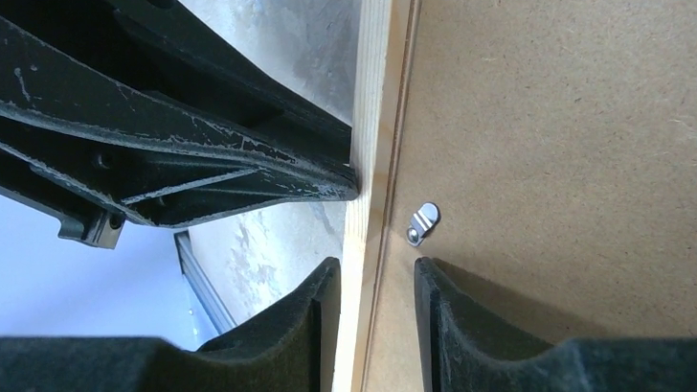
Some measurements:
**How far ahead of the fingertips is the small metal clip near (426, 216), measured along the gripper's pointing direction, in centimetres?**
0.9 centimetres.

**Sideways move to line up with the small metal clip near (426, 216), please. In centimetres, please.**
Right by 1.7 centimetres.

